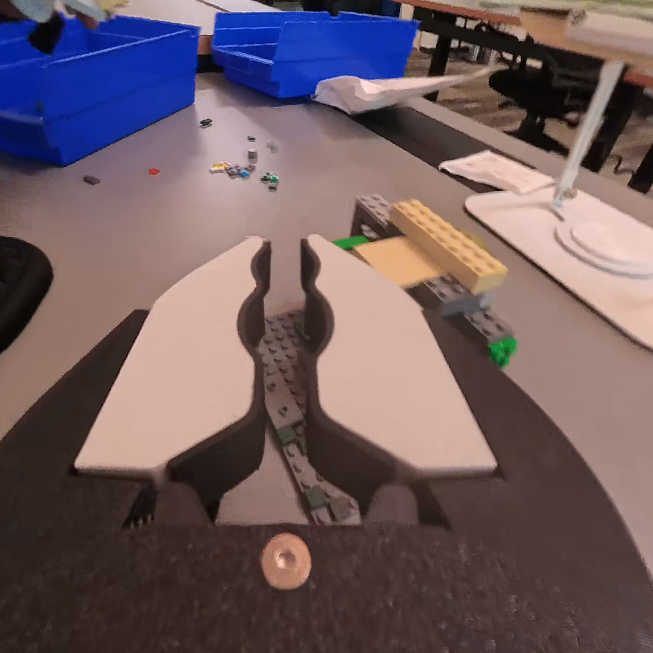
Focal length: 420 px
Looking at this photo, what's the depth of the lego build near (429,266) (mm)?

approximately 199 millimetres

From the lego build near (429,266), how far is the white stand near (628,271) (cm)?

approximately 26.3 centimetres

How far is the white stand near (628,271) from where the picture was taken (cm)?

approximately 36.9 centimetres

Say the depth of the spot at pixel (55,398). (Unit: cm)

approximately 7.2 centimetres

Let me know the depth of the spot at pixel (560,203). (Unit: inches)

approximately 17.3 inches

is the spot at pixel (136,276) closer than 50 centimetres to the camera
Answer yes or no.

yes

